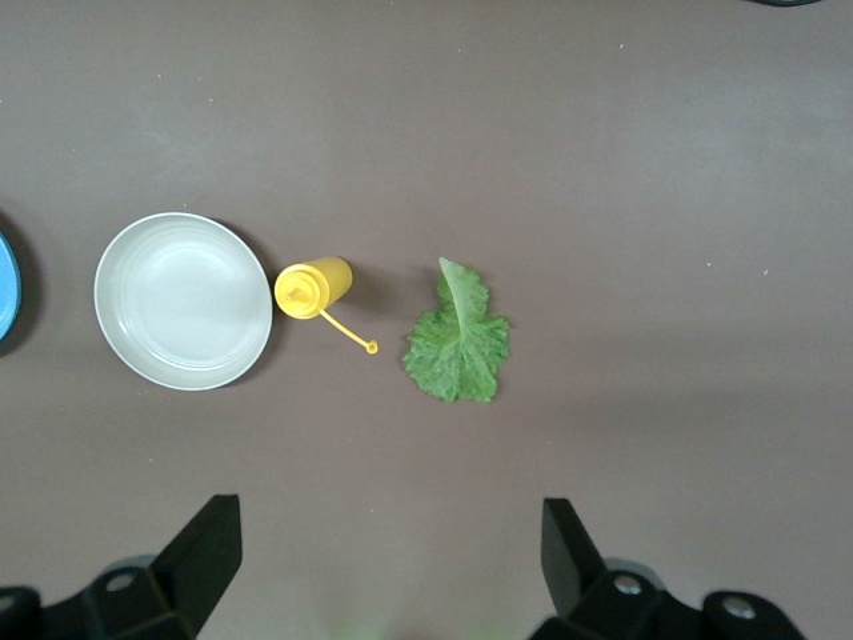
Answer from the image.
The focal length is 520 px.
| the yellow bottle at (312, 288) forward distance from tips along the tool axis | 0.274 metres. |
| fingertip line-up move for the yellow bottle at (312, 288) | 0.084 metres to the left, 0.056 metres up. |
